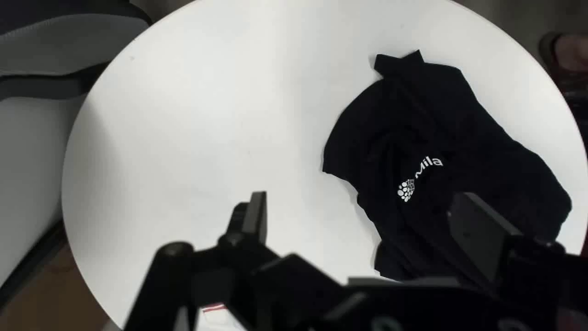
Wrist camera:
Which is farther from the spot the photo was taken from, the spot at pixel [112, 213] or the spot at pixel [382, 170]? -> the spot at pixel [112, 213]
Need to know the nearer one: the spot at pixel [469, 270] or the spot at pixel [182, 200]. -> the spot at pixel [469, 270]
Looking at this photo, would you say the spot at pixel [571, 20] is nearer to the camera than the spot at pixel [261, 152]? -> no
